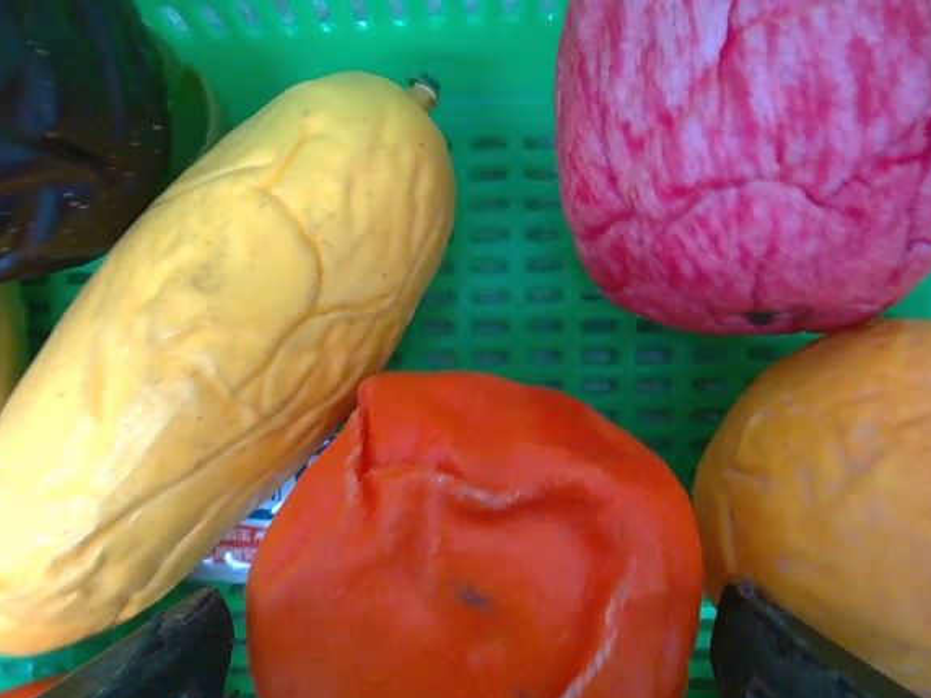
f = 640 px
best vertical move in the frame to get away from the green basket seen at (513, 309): down
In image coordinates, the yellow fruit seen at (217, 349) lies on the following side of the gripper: left.
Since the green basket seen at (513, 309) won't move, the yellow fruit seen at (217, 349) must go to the right in the image to meet it.
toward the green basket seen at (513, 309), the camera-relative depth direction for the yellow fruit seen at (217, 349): farther
